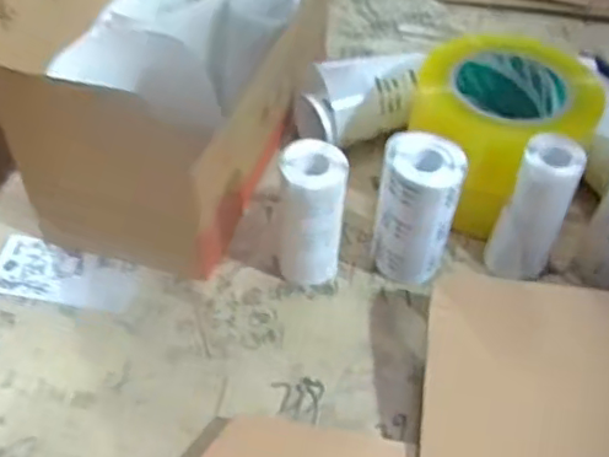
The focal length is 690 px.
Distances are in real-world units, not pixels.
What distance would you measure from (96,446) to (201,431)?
6.1 cm

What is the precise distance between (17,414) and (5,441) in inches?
0.67

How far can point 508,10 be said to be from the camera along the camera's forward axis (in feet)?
2.44

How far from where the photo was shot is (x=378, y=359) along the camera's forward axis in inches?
17.18

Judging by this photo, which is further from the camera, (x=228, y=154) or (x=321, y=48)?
(x=321, y=48)

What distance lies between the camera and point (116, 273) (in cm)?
47.9

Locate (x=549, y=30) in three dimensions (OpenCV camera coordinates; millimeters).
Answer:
(249, -202, 713)

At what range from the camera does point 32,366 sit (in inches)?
16.81

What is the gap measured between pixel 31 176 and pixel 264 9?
0.22 metres

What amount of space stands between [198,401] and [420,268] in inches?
6.61

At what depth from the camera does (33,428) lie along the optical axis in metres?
0.40

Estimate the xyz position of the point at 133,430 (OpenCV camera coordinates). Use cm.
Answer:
(-10.0, 11.8, 40.1)

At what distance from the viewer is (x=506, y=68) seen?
51.4 centimetres

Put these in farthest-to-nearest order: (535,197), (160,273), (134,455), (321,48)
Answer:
1. (321,48)
2. (160,273)
3. (535,197)
4. (134,455)

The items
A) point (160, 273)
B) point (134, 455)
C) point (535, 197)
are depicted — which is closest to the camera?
point (134, 455)

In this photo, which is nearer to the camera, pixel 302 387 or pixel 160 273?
pixel 302 387

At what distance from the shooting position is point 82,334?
443mm

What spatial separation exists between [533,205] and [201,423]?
0.24 meters

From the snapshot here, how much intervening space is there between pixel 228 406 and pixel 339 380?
0.228 feet

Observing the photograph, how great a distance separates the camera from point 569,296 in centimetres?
43.1

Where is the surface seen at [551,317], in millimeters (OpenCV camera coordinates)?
(149, 54, 424)

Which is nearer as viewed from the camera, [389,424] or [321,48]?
[389,424]

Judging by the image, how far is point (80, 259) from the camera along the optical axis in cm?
48.8
